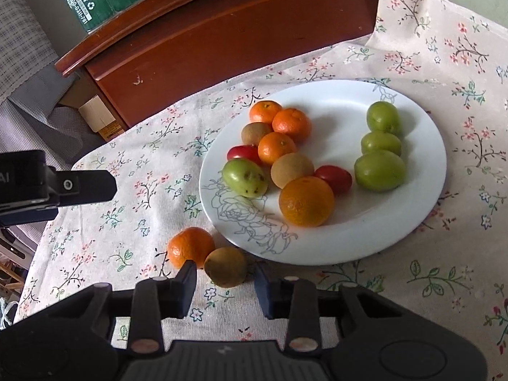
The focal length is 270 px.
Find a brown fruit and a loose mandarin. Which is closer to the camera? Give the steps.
Brown fruit: pixel (225, 267), depth ≈ 14.1 cm
Loose mandarin: pixel (189, 245), depth ≈ 17.6 cm
Compare the depths: 14.1 < 17.6
Closer: brown fruit
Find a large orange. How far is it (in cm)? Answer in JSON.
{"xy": [306, 200], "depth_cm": 15.6}
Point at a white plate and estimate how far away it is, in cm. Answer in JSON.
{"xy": [336, 98], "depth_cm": 23.7}
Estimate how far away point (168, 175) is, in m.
0.279
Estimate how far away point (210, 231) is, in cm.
20.8
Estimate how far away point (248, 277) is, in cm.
17.1
